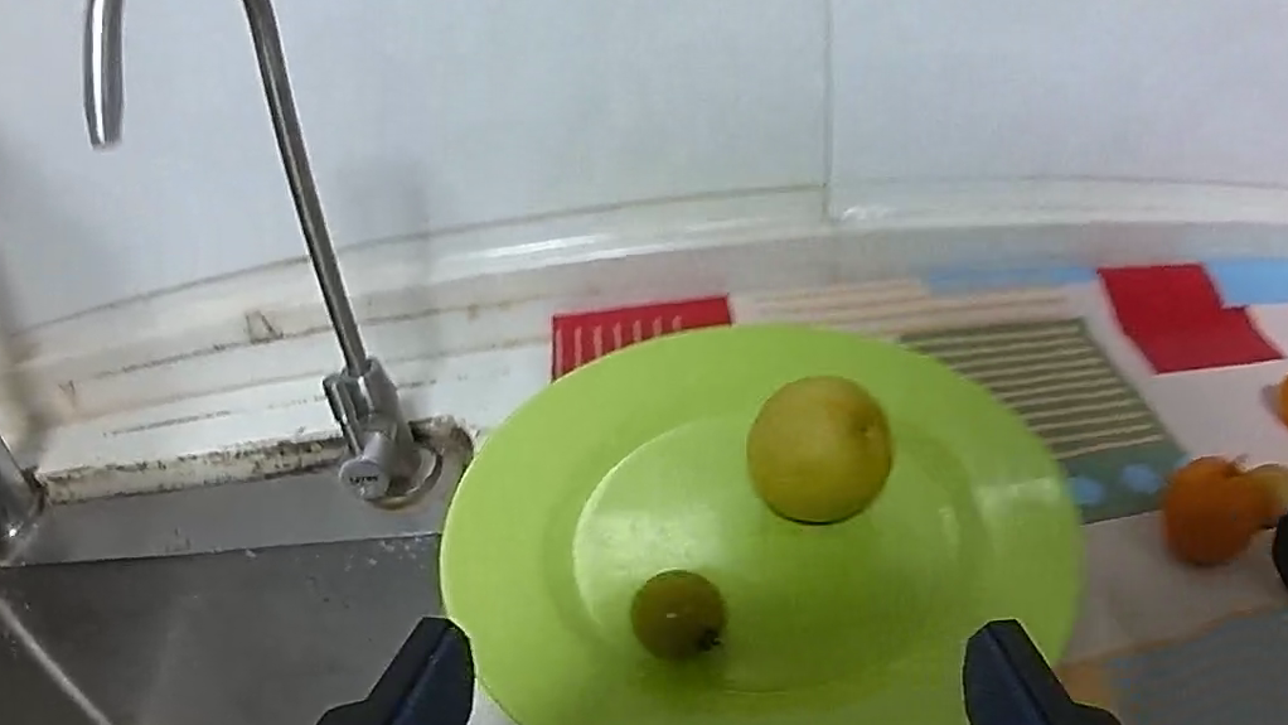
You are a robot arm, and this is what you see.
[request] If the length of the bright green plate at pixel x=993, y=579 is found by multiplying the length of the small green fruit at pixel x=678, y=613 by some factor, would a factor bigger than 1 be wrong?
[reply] no
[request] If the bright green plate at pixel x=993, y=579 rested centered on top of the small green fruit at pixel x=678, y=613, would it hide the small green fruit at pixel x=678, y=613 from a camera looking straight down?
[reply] yes
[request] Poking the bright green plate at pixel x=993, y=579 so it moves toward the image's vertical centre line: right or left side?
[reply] right
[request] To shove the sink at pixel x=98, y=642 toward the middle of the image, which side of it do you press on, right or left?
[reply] left
